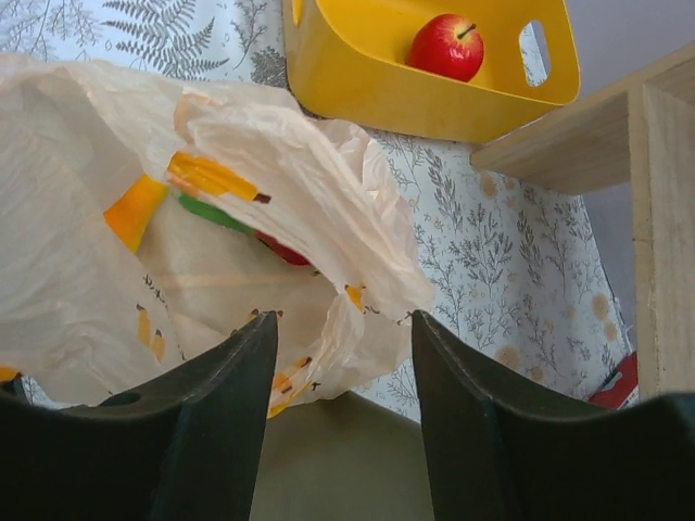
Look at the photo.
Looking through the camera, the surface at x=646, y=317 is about 12.7 in away.
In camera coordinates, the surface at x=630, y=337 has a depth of 25.2 in.
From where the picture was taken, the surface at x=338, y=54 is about 13.6 in away.
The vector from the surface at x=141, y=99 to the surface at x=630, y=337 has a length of 27.9 in.
